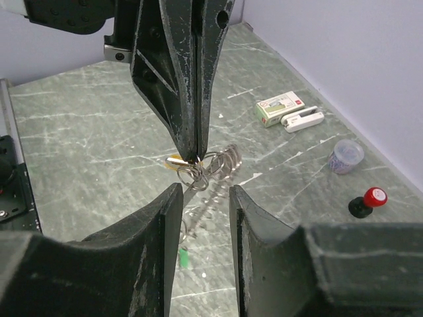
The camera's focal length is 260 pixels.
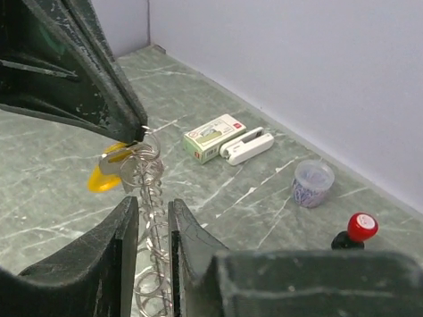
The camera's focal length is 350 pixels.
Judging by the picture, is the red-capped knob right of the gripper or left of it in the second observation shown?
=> right
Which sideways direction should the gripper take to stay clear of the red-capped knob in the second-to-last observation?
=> left
